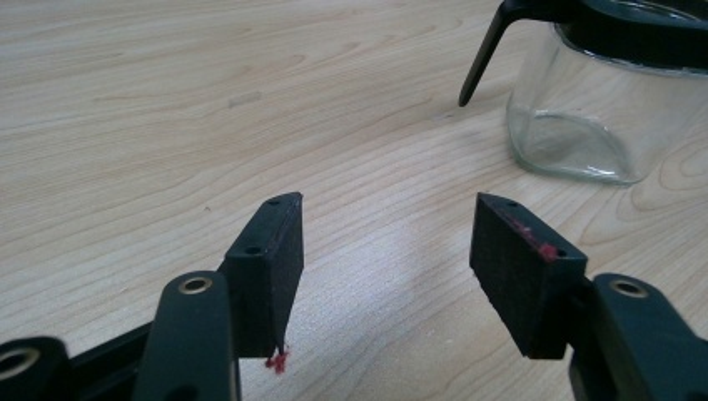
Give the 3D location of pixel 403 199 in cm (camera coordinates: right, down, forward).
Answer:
(2.4, -0.1, 17.9)

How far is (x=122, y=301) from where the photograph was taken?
5.32 inches

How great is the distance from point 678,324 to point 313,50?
0.276 metres

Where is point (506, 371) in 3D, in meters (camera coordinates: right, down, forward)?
(0.053, 0.060, 0.126)

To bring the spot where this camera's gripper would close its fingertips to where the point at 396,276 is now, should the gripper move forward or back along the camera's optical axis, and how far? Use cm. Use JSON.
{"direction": "forward", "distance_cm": 3.6}

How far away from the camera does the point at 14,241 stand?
0.491ft

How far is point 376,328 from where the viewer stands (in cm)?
13.4

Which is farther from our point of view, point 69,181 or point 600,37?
point 69,181

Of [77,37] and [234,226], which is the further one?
[77,37]

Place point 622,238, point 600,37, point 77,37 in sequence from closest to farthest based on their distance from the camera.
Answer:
point 600,37
point 622,238
point 77,37

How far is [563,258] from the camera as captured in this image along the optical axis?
2.71 inches

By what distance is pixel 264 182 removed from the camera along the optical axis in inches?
7.15

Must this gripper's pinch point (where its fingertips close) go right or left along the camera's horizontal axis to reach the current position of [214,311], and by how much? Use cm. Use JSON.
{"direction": "left", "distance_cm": 3.3}

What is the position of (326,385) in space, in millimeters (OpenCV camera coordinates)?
(-9, 61, 120)

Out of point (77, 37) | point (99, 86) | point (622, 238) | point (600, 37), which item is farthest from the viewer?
point (77, 37)

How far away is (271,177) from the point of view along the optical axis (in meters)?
0.184

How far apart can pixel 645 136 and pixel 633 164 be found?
0.017 m

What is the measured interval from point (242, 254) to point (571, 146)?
0.174 meters

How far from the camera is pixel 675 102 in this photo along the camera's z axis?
0.157m

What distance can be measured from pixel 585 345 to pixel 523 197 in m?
0.130

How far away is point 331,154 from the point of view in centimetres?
19.9

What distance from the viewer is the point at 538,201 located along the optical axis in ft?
0.602

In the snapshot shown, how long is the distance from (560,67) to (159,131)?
209mm

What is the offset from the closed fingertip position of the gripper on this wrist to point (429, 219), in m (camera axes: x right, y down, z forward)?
(0.026, 0.001, 0.058)

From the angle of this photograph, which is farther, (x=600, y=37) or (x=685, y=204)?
(x=685, y=204)

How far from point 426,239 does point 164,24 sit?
286mm

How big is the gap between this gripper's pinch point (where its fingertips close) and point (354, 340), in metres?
0.047
